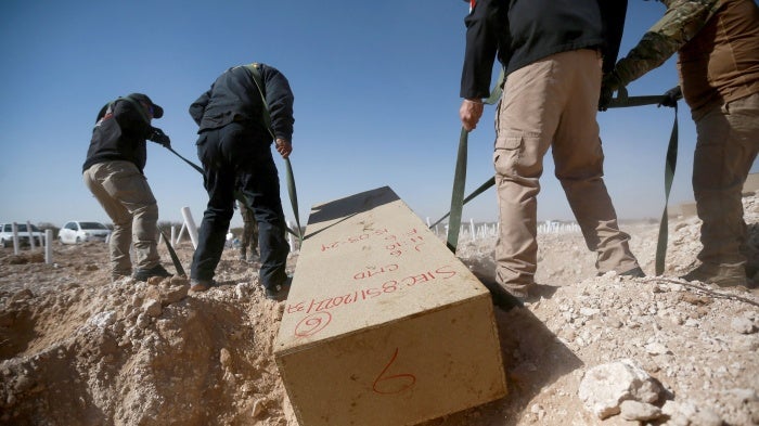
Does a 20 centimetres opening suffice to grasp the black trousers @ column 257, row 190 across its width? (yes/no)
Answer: No
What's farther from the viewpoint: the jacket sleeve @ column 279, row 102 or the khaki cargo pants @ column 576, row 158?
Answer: The jacket sleeve
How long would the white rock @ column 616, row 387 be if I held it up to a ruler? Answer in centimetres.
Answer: 21.8 centimetres
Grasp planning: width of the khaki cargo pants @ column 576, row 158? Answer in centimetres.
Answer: 44.7 centimetres
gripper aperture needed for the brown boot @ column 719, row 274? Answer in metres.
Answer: 0.099 metres
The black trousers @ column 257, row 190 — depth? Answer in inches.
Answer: 90.4 inches
